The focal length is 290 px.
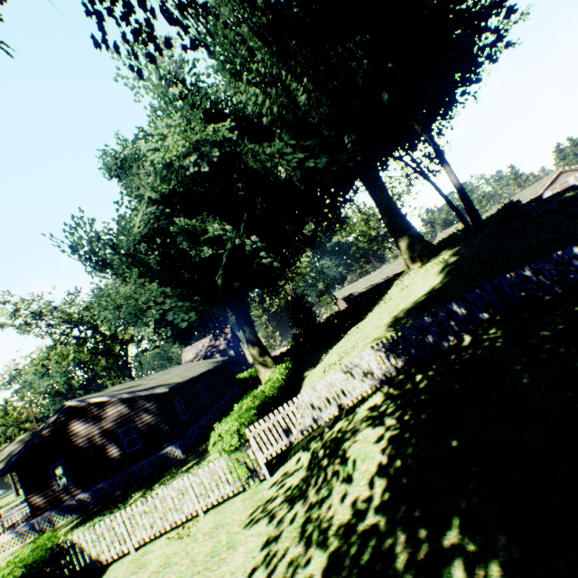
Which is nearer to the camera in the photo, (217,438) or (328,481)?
(328,481)

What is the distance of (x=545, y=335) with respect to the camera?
7.71 meters

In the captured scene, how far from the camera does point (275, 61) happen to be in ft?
45.3

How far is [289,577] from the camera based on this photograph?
5438 millimetres

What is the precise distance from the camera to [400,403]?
891 cm

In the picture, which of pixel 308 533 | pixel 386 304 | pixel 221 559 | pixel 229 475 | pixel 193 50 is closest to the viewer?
pixel 308 533

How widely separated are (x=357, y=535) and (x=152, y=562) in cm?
684

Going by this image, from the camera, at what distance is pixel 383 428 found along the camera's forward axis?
8180mm

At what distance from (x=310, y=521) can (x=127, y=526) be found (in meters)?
7.05

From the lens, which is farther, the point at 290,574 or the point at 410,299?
the point at 410,299

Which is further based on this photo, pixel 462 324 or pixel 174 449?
pixel 174 449

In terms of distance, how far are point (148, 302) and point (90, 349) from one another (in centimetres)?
2910

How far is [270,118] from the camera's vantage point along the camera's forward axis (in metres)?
17.8

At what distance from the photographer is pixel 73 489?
18.7 meters

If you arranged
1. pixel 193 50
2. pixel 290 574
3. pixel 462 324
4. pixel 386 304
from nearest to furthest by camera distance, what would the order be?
1. pixel 290 574
2. pixel 193 50
3. pixel 462 324
4. pixel 386 304

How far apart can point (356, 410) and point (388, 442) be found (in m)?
2.73

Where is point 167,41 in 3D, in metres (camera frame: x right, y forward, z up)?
(-2.98, 7.08, 6.08)

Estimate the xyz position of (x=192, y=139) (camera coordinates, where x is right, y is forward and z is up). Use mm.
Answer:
(-5954, 17891, 9253)

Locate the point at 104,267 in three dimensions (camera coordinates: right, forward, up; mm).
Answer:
(-11982, 18750, 1377)

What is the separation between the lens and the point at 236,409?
12.0 m

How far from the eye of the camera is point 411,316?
15.6 metres

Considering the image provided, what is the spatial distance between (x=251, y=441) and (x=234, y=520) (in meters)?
2.15

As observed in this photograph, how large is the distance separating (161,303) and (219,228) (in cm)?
1066
